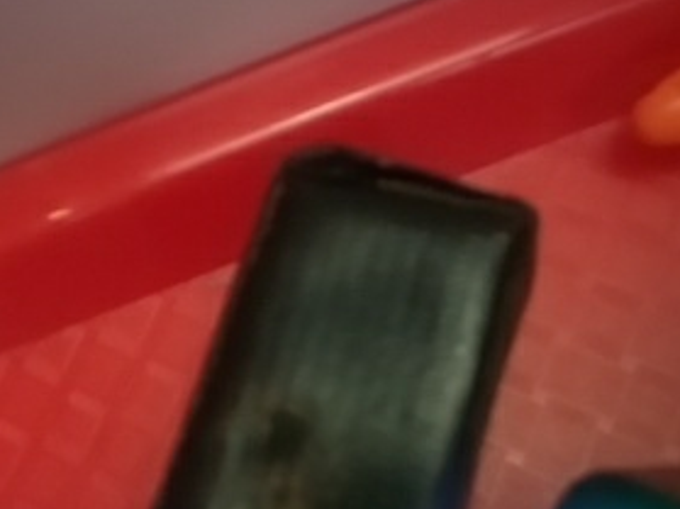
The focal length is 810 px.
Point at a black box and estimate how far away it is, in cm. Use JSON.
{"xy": [337, 456], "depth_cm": 6.2}
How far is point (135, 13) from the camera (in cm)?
9.2
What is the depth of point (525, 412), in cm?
10.0
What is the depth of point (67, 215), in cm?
10.3
